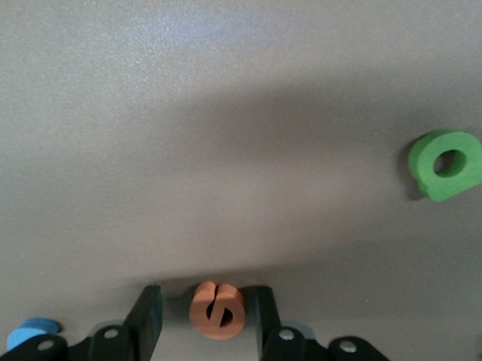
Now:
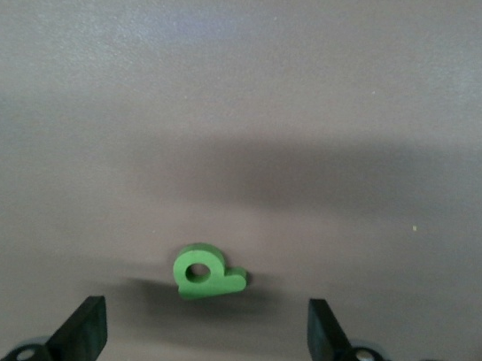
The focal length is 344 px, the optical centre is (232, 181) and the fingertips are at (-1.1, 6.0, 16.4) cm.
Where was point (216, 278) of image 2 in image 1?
[475, 162]
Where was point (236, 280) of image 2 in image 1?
out of view
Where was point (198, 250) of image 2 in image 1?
[445, 135]
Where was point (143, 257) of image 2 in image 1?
[364, 165]
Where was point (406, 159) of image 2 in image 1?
out of view
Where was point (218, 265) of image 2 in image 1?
[474, 146]
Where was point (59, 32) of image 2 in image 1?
out of view
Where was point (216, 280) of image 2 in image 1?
[475, 165]
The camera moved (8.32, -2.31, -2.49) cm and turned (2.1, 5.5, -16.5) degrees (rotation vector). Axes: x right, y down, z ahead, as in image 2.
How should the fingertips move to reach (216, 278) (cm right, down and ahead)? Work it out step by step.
Match in image 1: (475, 162)
Lens distortion: small
Without the rotation = (475, 162) rotated by (-2.1, -5.5, 16.5) degrees = (423, 236)
Shift in x = 423 − 216 = 207 px
Pixels from centre = 423 − 232 = 191 px
Depth = (focal length × move right − pixels from centre × move ahead) ÷ shift = (344 × 8.32 − 191 × (-2.49)) ÷ 207 = (2862.08 − (-475.59)) ÷ 207 = 3337.67 ÷ 207 = 16.1 cm
Right of the camera = (x − centre x) × depth ÷ focal length = (216 − 232) × 16.1 ÷ 344 = -0.7 cm
Down from the camera = (y − centre y) × depth ÷ focal length = (278 − 181) × 16.1 ÷ 344 = 4.5 cm
Offset = (right, down, depth) − fingertips = (-0.7, 4.5, 16.1) − (-1.1, 6.0, 16.4) = (0.4, -1.5, -0.3) cm
If I closed now, would that point be between the fingertips? maybe
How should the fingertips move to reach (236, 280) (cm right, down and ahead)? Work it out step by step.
Match in image 1: out of view, so can't triangulate
Estimated depth ≈ 15.9 cm
Right of the camera = (x − centre x) × depth ÷ focal length = (236 − 232) × 15.9 ÷ 344 = 0.2 cm
Down from the camera = (y − centre y) × depth ÷ focal length = (280 − 181) × 15.9 ÷ 344 = 4.6 cm
Offset = (right, down, depth) − fingertips = (0.2, 4.6, 15.9) − (-1.1, 6.0, 16.4) = (1.3, -1.4, -0.5) cm
If I closed now, would that point be between the fingertips? maybe
